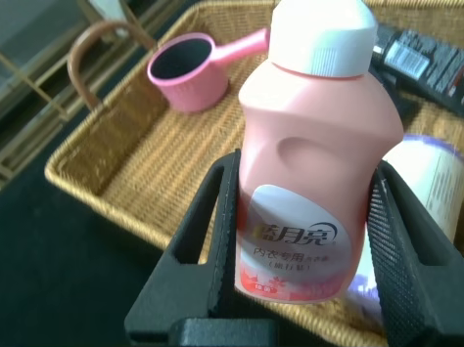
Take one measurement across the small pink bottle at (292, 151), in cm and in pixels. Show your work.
True size ~ 4.3 cm
Edge pixels: (241, 150), (386, 153)
Size in the image = sqrt((386 - 241)**2 + (153 - 150)**2) = 145 px
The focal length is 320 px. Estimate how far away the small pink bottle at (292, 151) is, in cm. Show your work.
Depth = focal length * true size / size in the image = 320 * 4.3 / 145 = 9.5 cm
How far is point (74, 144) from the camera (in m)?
0.327
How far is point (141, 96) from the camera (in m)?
0.377
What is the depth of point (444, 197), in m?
0.196
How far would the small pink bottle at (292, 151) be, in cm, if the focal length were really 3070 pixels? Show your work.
Depth = focal length * true size / size in the image = 3070 * 4.3 / 145 = 91.0 cm
